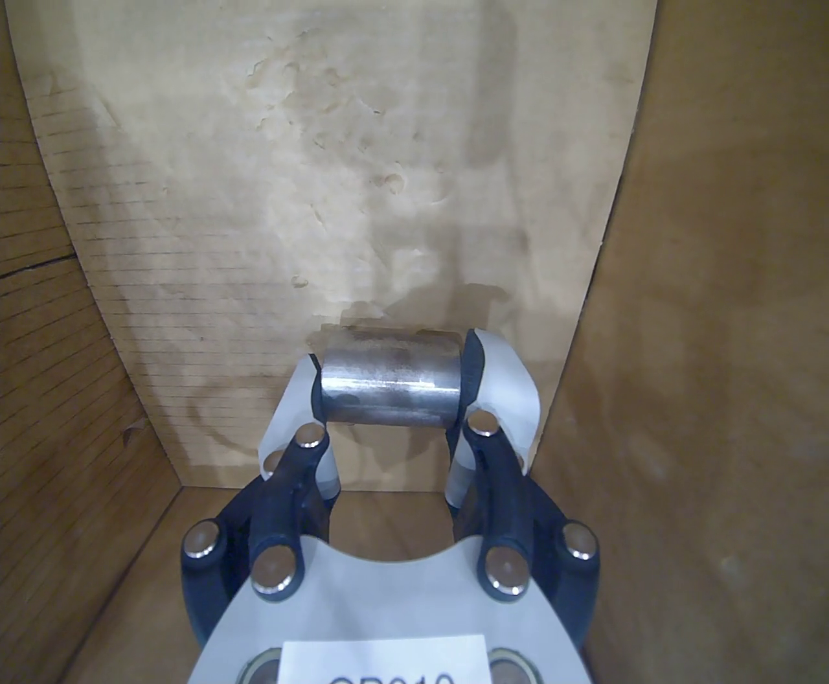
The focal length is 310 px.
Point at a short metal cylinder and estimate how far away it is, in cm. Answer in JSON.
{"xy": [389, 386], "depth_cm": 10.8}
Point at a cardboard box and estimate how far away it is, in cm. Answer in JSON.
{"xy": [324, 162], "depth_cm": 10.9}
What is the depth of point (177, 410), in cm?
16.6
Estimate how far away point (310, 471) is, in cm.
7.9
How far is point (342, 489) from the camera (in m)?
0.201
